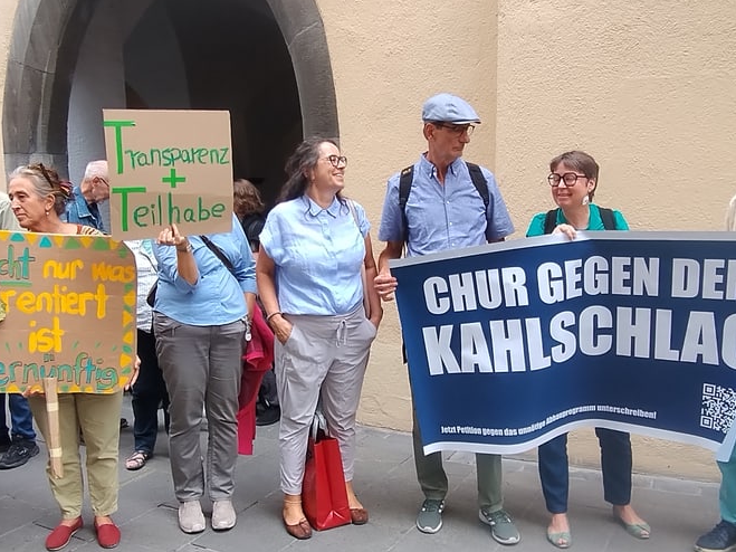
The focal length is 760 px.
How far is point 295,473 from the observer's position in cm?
358

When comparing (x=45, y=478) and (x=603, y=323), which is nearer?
(x=603, y=323)

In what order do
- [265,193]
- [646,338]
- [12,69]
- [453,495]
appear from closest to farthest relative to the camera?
[646,338] < [453,495] < [12,69] < [265,193]

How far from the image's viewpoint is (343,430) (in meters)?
3.64

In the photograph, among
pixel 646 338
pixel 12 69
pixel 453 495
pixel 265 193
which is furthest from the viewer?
pixel 265 193

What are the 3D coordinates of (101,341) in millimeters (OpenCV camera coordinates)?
(-1182, 290, 3353)

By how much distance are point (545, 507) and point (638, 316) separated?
3.88ft

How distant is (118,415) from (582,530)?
2220mm

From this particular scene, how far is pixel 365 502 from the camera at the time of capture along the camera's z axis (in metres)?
3.90

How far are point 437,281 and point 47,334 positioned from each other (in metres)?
1.71

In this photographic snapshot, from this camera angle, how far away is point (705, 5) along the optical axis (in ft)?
12.7

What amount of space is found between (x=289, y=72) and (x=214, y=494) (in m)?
8.94

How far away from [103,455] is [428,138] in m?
2.08

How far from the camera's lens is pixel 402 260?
3.29m

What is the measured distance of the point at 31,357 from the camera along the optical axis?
3281 millimetres

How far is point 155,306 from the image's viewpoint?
354cm

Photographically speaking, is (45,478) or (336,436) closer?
(336,436)

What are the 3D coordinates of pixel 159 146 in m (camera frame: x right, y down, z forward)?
(-0.86, -0.53, 3.16)

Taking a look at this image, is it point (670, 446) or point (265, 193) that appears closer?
point (670, 446)

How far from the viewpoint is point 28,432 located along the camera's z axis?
475cm

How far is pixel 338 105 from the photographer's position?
505 cm

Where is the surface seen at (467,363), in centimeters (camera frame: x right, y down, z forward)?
(44, 39, 334)

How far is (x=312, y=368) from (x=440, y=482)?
86 centimetres
